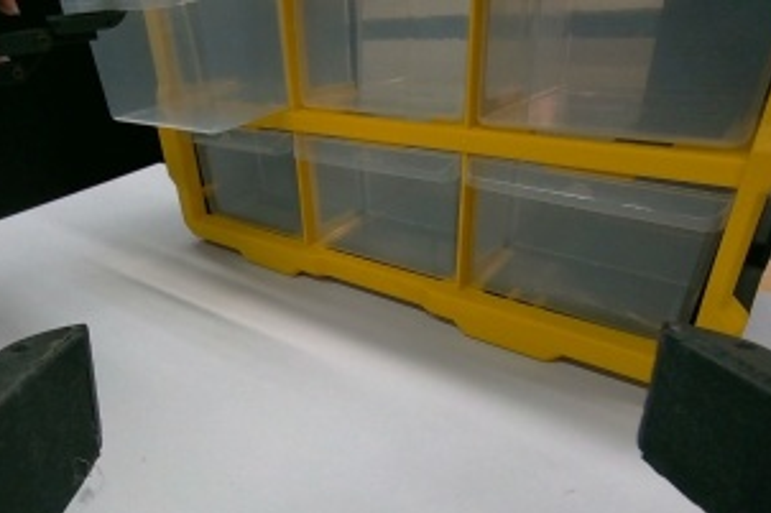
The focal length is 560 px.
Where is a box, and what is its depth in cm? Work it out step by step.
Position in the image: (596, 246)
Edges: (476, 234), (709, 265)
Span in the image = sqrt((709 - 476)^2 + (265 - 234)^2) = 235 px
Physical span ≈ 11.0 cm
Distance = focal length * physical span / span in the image = 560 * 11.0 / 235 = 26.2 cm
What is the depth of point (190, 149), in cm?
44.3
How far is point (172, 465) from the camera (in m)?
0.26
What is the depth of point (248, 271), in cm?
43.1
